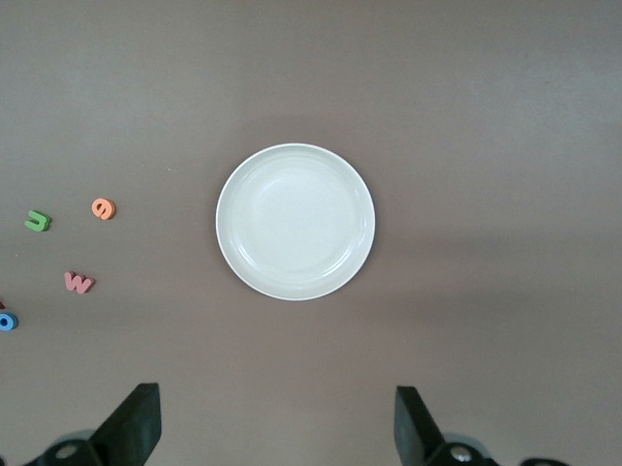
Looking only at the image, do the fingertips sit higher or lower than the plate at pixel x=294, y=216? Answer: lower
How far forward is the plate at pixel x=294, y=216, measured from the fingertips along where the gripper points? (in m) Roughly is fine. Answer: 0.36
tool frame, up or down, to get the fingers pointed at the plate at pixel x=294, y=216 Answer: up
